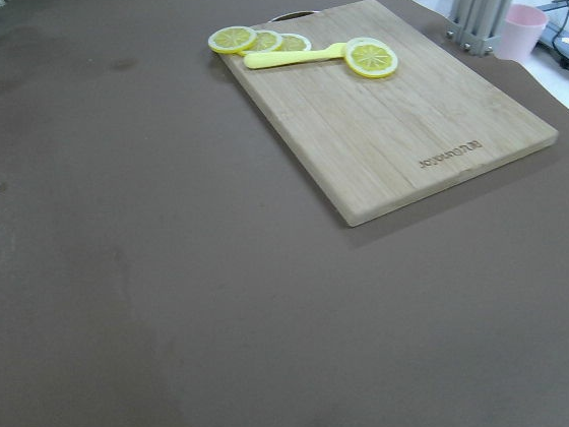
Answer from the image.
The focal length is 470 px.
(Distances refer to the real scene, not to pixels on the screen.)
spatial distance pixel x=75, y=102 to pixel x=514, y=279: 46.1 cm
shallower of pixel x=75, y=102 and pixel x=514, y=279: Pixel x=514, y=279
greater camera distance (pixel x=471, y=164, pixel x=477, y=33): Pixel x=477, y=33
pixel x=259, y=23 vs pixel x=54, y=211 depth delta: 22.2 cm
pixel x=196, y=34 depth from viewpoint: 60.7 cm
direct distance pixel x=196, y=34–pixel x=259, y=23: 8.6 cm
